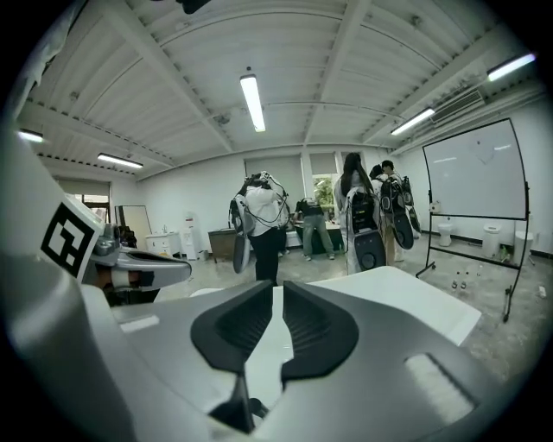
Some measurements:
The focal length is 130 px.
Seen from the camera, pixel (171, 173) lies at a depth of 3.050 meters.
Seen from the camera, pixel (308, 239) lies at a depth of 2.364 meters.
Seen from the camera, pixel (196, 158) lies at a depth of 2.906 meters.
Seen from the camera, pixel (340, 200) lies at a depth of 1.251 meters.
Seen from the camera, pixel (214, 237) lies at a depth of 2.648 meters.
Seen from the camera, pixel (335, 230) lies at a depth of 2.609 meters.
